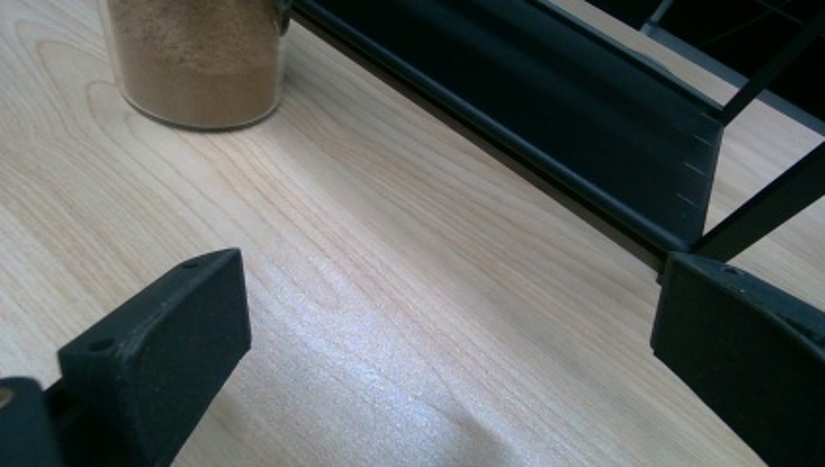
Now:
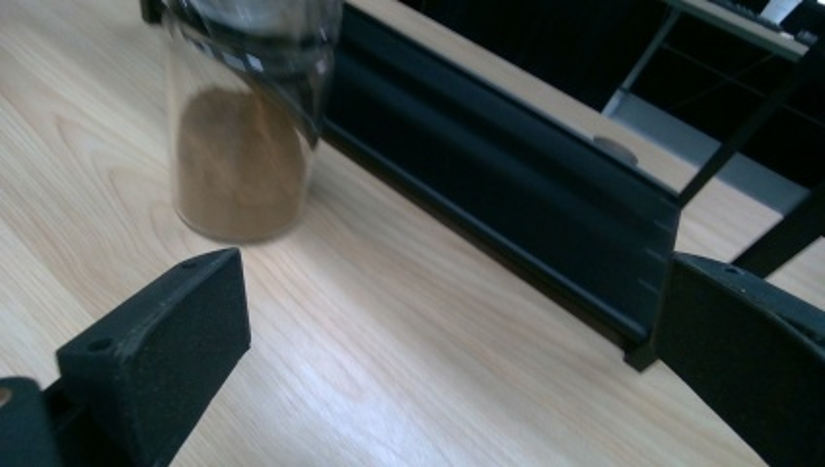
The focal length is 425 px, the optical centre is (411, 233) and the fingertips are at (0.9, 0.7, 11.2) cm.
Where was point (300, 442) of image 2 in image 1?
[259, 360]
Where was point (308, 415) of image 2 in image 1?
[272, 325]
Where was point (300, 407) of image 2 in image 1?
[262, 315]
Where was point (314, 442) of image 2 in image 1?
[276, 356]
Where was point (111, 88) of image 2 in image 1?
out of view
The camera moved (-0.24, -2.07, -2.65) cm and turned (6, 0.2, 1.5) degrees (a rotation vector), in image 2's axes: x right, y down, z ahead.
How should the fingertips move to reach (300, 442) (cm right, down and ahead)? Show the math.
In image 1: (259, 360)
Lens distortion: small
With the camera's turn undone = (259, 360) rotated by (-6, -0.2, -1.5) degrees = (256, 415)
Parallax in x = 256 - 300 = -44 px
Pixels from centre = 256 - 411 = -155 px
Depth = (focal length * move right - pixels from centre * move ahead) / parallax = (425 * (-0.24) - (-155) * (-2.65)) / (-44) = (-102 - 410.75) / (-44) = -512.75 / (-44) = 11.7 cm
Right of the camera = (x - centre x) * depth / focal length = (300 - 411) * 11.7 / 425 = -3.1 cm
Down from the camera = (y - centre y) * depth / focal length = (442 - 233) * 11.7 / 425 = 5.8 cm
From the fingertips = (right, down, depth) - fingertips = (-3.1, 5.8, 11.7) - (0.9, 0.7, 11.2) = (-4.0, 5.1, 0.5) cm
Between the fingers? no
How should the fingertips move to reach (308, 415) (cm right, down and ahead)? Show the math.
In image 1: (272, 325)
Lens distortion: small
With the camera's turn undone = (272, 325) rotated by (-6, -0.2, -1.5) degrees = (269, 377)
Parallax in x = 269 - 308 = -39 px
Pixels from centre = 269 - 411 = -142 px
Depth = (focal length * move right - pixels from centre * move ahead) / parallax = (425 * (-0.24) - (-142) * (-2.65)) / (-39) = (-102 - 376.3) / (-39) = -478.3 / (-39) = 12.3 cm
Right of the camera = (x - centre x) * depth / focal length = (308 - 411) * 12.3 / 425 = -3.0 cm
Down from the camera = (y - centre y) * depth / focal length = (415 - 233) * 12.3 / 425 = 5.3 cm
From the fingertips = (right, down, depth) - fingertips = (-3.0, 5.3, 12.3) - (0.9, 0.7, 11.2) = (-3.9, 4.6, 1.1) cm
Between the fingers? no
